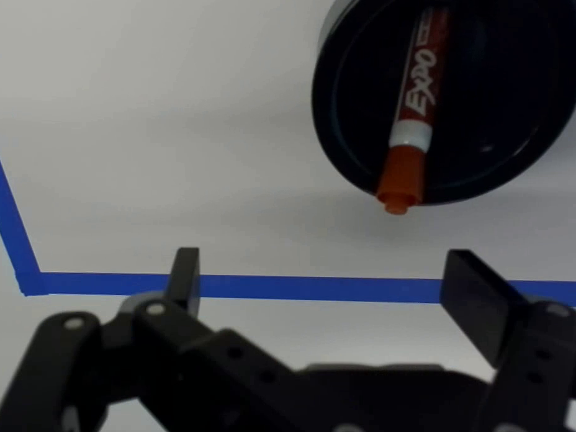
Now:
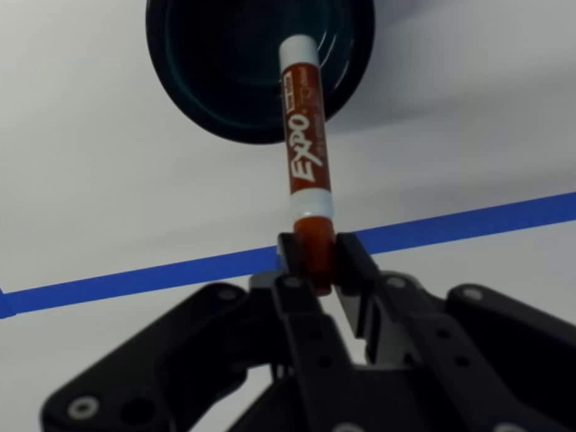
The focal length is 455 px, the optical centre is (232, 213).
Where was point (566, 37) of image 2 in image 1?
out of view
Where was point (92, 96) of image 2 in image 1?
[190, 95]
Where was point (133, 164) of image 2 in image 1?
[214, 171]
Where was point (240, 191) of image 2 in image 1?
[319, 218]
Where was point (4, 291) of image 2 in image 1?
[42, 270]
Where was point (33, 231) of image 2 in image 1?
[88, 218]
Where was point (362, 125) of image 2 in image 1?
hidden
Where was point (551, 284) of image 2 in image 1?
out of view
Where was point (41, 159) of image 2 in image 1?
[116, 148]
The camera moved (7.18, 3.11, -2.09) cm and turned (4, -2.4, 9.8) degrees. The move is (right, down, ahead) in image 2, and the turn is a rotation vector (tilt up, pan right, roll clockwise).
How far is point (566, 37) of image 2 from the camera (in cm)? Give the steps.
In image 1: out of view, so can't triangulate
Depth ≈ 27.8 cm
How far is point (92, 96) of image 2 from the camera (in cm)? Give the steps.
In image 1: (190, 95)
Lens distortion: small
With the camera's turn undone = (190, 95) rotated by (-4, 2.4, -9.8) degrees = (193, 136)
Parallax in x = 193 − 92 = 101 px
Pixels from centre = 193 − 232 = -39 px
Depth = (focal length × move right − pixels from centre × move ahead) ÷ parallax = (455 × 7.18 − (-39) × (-2.09)) ÷ 101 = (3266.9 − 81.51) ÷ 101 = 3185.39 ÷ 101 = 31.5 cm
